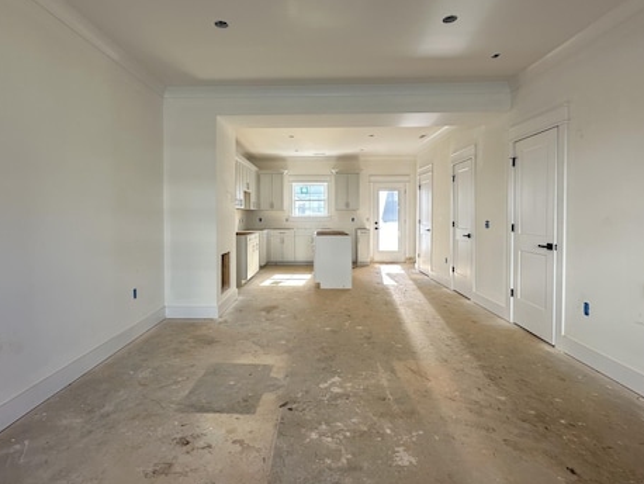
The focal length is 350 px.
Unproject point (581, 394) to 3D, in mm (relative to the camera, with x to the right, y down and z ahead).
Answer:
(1739, 1011, 2502)

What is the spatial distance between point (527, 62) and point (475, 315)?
2750mm

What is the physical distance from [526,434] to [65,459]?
244 centimetres

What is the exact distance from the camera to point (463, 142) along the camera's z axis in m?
5.05

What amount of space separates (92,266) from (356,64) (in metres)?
2.89

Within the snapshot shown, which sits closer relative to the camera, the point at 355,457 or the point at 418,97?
the point at 355,457

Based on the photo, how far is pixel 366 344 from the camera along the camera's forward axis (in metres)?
3.34

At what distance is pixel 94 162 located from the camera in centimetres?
263

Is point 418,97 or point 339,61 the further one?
point 418,97

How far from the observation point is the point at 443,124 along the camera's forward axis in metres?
4.30

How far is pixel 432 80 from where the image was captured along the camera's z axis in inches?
144

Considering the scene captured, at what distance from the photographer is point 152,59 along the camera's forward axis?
306 centimetres

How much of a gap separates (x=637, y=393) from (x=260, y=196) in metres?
6.87

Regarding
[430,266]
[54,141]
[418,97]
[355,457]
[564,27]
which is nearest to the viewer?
[355,457]

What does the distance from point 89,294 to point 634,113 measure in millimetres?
4172

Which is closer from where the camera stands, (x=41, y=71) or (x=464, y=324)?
(x=41, y=71)

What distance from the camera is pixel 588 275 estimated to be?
114 inches

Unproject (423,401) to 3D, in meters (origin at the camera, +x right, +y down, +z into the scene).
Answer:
(0.65, 1.02, 2.37)

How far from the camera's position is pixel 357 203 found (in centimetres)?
810

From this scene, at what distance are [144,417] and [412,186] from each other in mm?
7328

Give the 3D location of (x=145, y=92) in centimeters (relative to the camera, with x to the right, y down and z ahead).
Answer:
(-183, -156, 338)

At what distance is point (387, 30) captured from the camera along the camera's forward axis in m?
2.59

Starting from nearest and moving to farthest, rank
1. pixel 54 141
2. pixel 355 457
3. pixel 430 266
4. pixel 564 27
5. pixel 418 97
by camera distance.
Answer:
pixel 355 457
pixel 54 141
pixel 564 27
pixel 418 97
pixel 430 266
